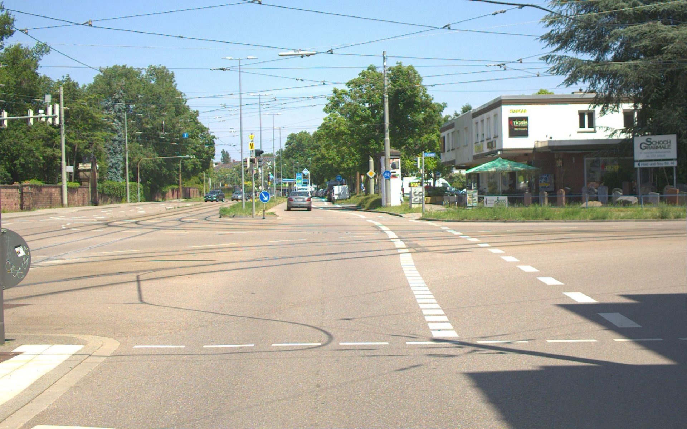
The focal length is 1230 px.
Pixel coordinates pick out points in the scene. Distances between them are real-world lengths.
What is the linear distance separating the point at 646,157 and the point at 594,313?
50960 mm

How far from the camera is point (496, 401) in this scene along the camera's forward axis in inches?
349

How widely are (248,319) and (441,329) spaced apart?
96.3 inches

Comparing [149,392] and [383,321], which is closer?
[149,392]

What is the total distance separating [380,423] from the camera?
8.02 metres

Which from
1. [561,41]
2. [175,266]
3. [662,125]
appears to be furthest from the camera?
[561,41]

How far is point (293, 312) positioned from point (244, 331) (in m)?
1.84

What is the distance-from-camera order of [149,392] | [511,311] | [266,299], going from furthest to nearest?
[266,299] > [511,311] > [149,392]

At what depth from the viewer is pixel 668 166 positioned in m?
76.0

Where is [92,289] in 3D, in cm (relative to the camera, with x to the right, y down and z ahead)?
(-382, 120, 1877)

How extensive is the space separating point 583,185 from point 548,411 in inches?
2623

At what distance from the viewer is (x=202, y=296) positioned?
678 inches

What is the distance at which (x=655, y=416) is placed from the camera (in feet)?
27.2

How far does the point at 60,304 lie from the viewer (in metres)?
16.3

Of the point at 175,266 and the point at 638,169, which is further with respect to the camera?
the point at 638,169

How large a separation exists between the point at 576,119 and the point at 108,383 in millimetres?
69093

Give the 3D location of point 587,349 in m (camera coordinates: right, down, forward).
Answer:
(2.31, 1.30, 11.49)

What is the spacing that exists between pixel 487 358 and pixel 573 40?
5890 cm

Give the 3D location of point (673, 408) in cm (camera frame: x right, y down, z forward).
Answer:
(231, 137, 853)

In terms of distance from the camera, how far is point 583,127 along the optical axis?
7661cm

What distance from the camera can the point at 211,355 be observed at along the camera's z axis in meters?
11.4

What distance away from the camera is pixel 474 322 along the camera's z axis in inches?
543

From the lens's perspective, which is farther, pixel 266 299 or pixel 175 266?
pixel 175 266
